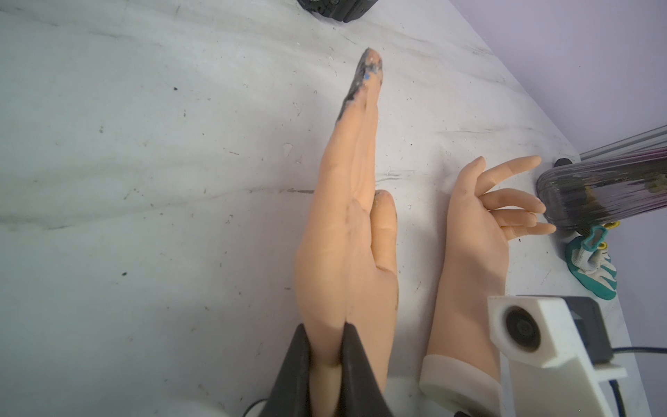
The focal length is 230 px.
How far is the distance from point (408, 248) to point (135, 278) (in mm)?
187

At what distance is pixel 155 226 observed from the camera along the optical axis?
4.61 inches

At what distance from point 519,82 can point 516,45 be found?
0.300ft

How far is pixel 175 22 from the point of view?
14.9 centimetres

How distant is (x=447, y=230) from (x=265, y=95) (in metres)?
0.190

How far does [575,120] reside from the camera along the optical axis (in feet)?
1.943

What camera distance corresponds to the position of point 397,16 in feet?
1.001

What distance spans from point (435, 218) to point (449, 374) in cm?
12.6

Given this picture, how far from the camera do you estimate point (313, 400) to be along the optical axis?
0.073 meters

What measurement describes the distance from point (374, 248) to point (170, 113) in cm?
13.8

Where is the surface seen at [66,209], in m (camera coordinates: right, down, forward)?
(-0.114, 0.002, 0.102)

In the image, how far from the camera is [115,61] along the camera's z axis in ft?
0.415

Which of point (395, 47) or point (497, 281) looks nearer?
point (497, 281)

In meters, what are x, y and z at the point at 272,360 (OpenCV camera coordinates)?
(-0.031, 0.080, 0.129)

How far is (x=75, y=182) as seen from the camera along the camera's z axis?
106 mm

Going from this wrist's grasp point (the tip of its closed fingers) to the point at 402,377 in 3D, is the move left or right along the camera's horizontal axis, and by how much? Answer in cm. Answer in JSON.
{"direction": "right", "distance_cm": 5.4}

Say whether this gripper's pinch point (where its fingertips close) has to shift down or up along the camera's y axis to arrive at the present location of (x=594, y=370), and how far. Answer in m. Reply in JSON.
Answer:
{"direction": "down", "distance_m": 0.023}

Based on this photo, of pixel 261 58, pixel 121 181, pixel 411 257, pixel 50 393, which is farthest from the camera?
pixel 411 257

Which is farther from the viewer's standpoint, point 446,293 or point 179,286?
point 446,293

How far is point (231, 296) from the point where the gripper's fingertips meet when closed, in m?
0.061

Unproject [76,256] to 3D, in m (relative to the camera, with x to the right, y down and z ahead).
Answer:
(-0.108, 0.021, 0.100)

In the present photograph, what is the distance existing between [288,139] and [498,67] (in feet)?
1.721

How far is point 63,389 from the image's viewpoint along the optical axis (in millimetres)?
90

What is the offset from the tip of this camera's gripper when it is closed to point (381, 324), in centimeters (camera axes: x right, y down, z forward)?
(2.7, 0.6, 2.2)

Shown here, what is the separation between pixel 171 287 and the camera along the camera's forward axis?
11.5 cm

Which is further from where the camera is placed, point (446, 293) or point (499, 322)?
point (446, 293)

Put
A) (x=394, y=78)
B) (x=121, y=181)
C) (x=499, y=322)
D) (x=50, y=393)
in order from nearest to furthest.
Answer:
(x=50, y=393) → (x=121, y=181) → (x=499, y=322) → (x=394, y=78)
